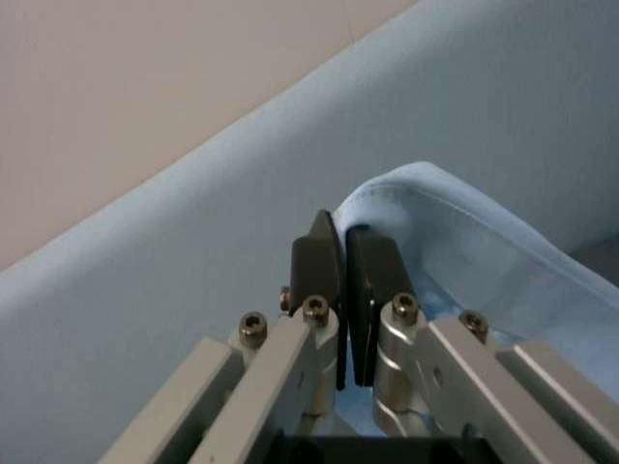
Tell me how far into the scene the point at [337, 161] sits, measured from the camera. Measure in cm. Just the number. 46.0
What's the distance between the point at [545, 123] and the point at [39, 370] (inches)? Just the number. 35.7
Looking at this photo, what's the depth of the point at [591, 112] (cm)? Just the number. 43.7
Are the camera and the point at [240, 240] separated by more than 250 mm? yes
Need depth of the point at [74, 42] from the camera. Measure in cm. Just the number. 46.9
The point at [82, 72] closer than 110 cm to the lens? yes
